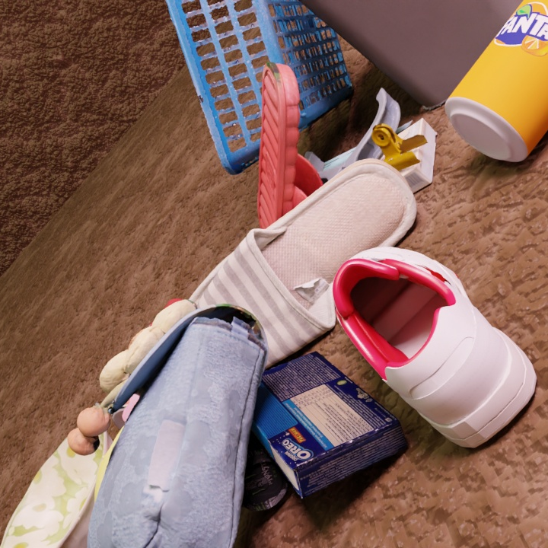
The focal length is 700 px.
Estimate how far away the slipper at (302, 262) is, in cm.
64.0
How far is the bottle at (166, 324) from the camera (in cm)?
81.6
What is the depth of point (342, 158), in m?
0.80
